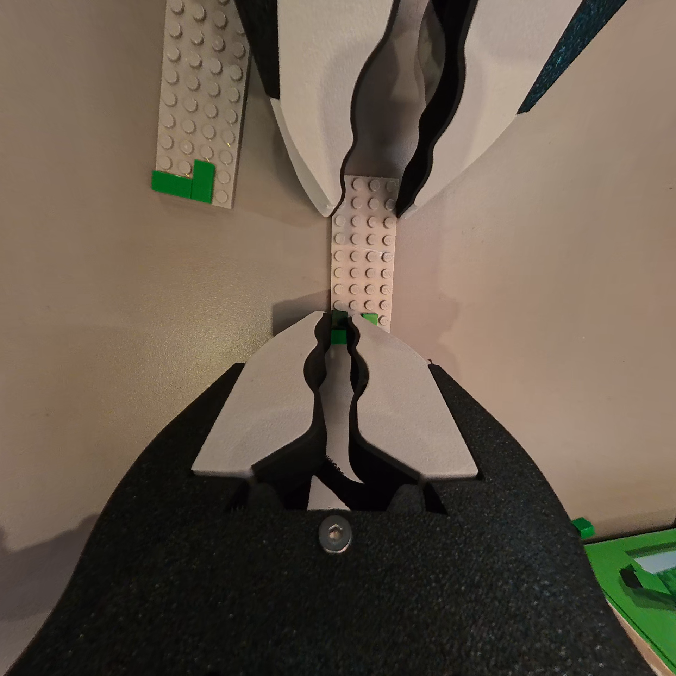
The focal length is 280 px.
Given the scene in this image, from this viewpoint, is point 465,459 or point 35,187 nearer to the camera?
point 465,459

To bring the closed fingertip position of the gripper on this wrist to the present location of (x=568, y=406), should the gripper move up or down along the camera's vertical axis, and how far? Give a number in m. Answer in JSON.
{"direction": "down", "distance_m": 0.054}

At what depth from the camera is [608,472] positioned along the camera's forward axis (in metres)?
0.199

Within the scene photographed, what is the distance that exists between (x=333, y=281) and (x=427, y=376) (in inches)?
2.90

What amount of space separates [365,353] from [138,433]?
5.24 inches

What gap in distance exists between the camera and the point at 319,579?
4.4 centimetres

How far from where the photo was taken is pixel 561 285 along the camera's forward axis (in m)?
0.162

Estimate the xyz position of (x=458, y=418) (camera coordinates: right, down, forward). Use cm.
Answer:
(3.2, 2.2, 7.6)

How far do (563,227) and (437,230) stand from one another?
0.072 metres

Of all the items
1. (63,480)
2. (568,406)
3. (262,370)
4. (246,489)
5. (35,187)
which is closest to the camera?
(246,489)

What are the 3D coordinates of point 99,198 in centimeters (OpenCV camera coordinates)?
(-10.4, -6.1, 12.4)

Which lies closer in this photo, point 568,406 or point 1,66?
point 1,66

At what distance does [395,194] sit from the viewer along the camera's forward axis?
0.138 meters

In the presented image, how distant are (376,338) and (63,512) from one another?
194 mm

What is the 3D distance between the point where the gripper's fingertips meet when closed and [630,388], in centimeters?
19.9

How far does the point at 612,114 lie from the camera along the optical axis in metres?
0.144

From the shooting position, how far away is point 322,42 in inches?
2.76

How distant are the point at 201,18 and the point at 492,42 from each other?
0.370ft

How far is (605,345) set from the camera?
0.573ft

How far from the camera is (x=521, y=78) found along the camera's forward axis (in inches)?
3.19

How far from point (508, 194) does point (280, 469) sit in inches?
6.56

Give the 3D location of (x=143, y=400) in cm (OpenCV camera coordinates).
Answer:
(-10.0, 3.2, 14.6)

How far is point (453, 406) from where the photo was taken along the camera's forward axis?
8.0cm

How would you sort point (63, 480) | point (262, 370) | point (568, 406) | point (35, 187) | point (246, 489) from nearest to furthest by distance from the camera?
point (246, 489)
point (262, 370)
point (35, 187)
point (63, 480)
point (568, 406)

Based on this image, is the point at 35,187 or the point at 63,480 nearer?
the point at 35,187

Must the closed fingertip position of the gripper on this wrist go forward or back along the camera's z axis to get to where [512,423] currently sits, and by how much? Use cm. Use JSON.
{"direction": "forward", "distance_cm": 3.6}

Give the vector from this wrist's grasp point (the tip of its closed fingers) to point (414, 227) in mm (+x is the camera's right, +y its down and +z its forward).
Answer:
(39, -47, 1)
